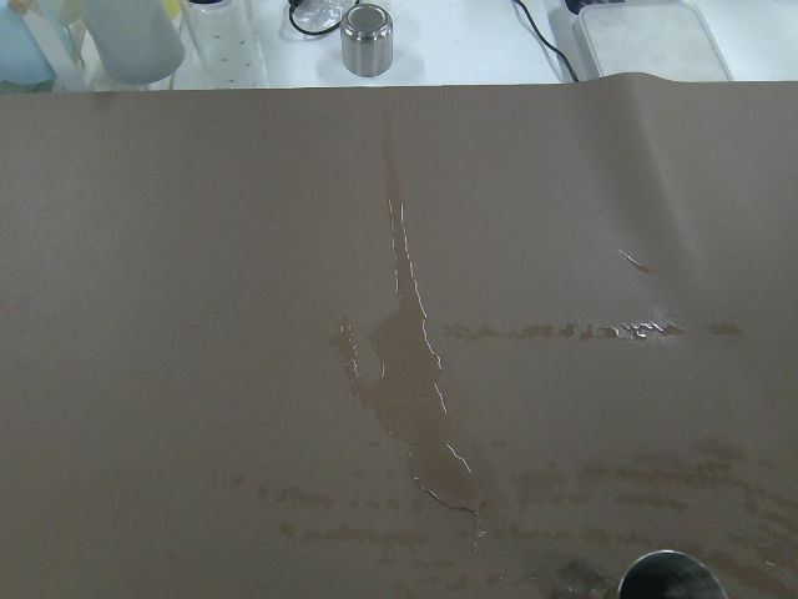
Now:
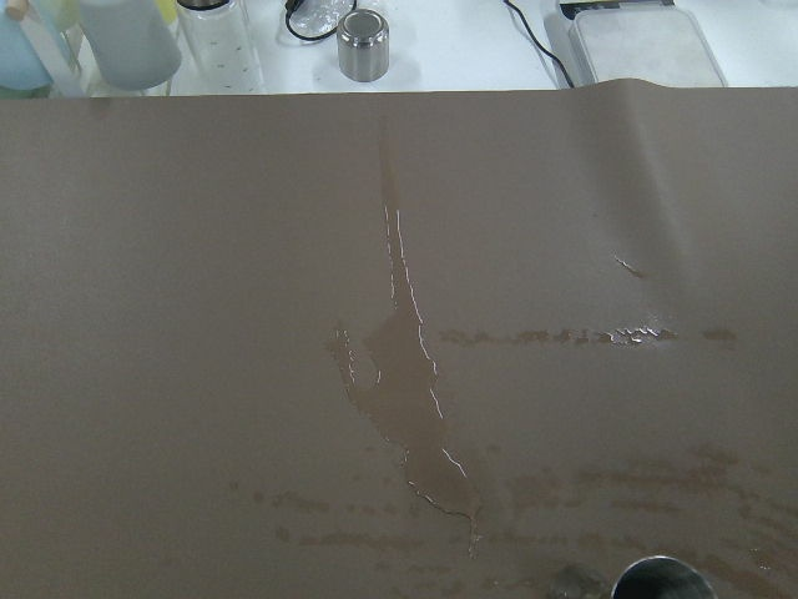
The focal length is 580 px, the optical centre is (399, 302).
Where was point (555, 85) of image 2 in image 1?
[559, 79]
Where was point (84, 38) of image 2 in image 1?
[86, 32]
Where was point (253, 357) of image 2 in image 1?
[257, 352]
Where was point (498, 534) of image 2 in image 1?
[502, 529]
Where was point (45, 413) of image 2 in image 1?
[49, 407]
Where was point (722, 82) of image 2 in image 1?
[727, 77]
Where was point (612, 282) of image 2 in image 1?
[618, 277]
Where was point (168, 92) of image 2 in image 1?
[172, 87]
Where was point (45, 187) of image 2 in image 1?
[48, 182]
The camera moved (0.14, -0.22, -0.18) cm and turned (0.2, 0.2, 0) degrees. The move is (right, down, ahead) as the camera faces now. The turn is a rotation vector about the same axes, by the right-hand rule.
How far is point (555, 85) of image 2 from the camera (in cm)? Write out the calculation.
In image 1: (559, 79)
Lens distortion: small
Corrected for the turn = (559, 79) rotated by (-0.2, -0.2, 0) degrees = (557, 82)
Disparity in y = 82 - 85 = -3 px, too small to triangulate
Estimated depth ≈ 65.3 cm
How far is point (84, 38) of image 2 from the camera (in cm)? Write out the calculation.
In image 1: (86, 32)
Lens distortion: small
Corrected for the turn = (86, 32) rotated by (-0.2, -0.2, 0) degrees = (84, 34)
Disparity in y = 34 - 38 = -4 px, too small to triangulate
Estimated depth ≈ 52.8 cm
